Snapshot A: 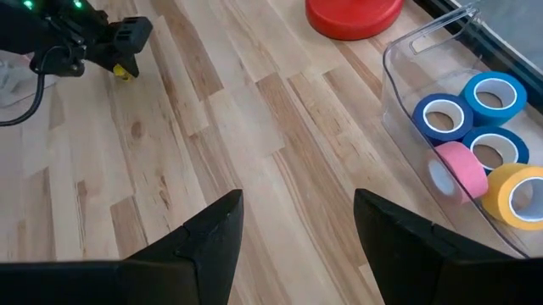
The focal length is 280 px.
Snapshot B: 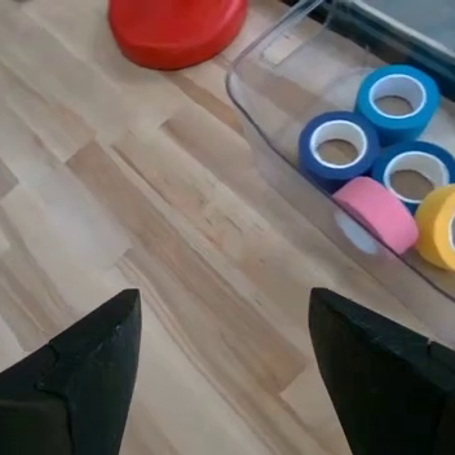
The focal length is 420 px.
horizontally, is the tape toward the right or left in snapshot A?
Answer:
Right.
